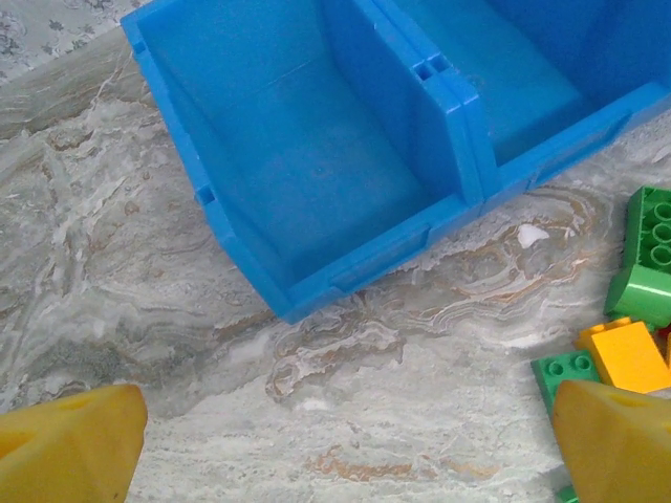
**Question:** After exchanging the two side halves of this picture, would the right half contain the orange-yellow brick seen at 630,364?
**Answer:** no

**Question:** Which side of the green brick seen at 574,366 do I put my fingers on to slide it closer to the gripper, right or left, in the camera view?
**Answer:** right

**Question:** Imagine arms parked at each side of the frame. Which arm, right or left, would need to stretch more to reach the orange-yellow brick seen at 630,364?
**Answer:** left

